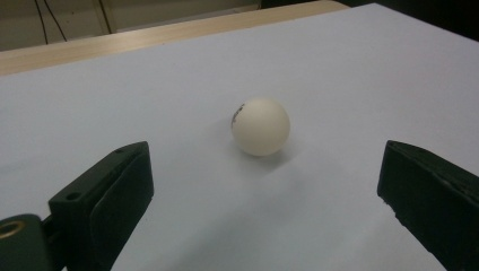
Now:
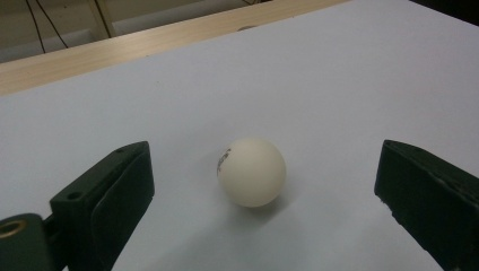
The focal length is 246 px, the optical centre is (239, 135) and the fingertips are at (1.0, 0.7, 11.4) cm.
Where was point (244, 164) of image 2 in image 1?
[257, 116]
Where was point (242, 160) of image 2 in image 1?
[255, 114]
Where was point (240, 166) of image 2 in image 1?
[253, 117]
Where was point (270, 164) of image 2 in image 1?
[278, 119]
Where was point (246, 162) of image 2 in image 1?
[259, 115]
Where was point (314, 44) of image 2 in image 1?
[312, 43]
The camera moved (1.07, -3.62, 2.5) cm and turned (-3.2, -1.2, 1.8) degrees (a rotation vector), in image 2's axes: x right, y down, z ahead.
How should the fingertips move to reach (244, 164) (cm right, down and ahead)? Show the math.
Match in image 1: (257, 116)
Lens distortion: small
With the camera's turn undone = (257, 116) rotated by (3.2, 1.2, -1.8) degrees = (261, 101)
Shift in y = 101 - 164 = -63 px
Pixels from centre = 101 - 135 = -34 px
Depth = (focal length * move down - pixels from centre * move ahead) / shift = (246 * (-3.62) - (-34) * 2.5) / (-63) = (-890.52 - (-85)) / (-63) = -805.52 / (-63) = 12.8 cm
Right of the camera = (x - centre x) * depth / focal length = (244 - 239) * 12.8 / 246 = 0.3 cm
Down from the camera = (y - centre y) * depth / focal length = (164 - 135) * 12.8 / 246 = 1.5 cm
Offset = (right, down, depth) - fingertips = (0.3, 1.5, 12.8) - (1.0, 0.7, 11.4) = (-0.7, 0.8, 1.4) cm
Between the fingers? maybe
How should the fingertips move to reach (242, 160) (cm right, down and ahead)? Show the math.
Match in image 1: (255, 114)
Lens distortion: small
With the camera's turn undone = (255, 114) rotated by (3.2, 1.2, -1.8) degrees = (259, 99)
Shift in y = 99 - 160 = -61 px
Pixels from centre = 99 - 135 = -36 px
Depth = (focal length * move down - pixels from centre * move ahead) / shift = (246 * (-3.62) - (-36) * 2.5) / (-61) = (-890.52 - (-90)) / (-61) = -800.52 / (-61) = 13.1 cm
Right of the camera = (x - centre x) * depth / focal length = (242 - 239) * 13.1 / 246 = 0.2 cm
Down from the camera = (y - centre y) * depth / focal length = (160 - 135) * 13.1 / 246 = 1.3 cm
Offset = (right, down, depth) - fingertips = (0.2, 1.3, 13.1) - (1.0, 0.7, 11.4) = (-0.8, 0.6, 1.7) cm
Between the fingers? maybe
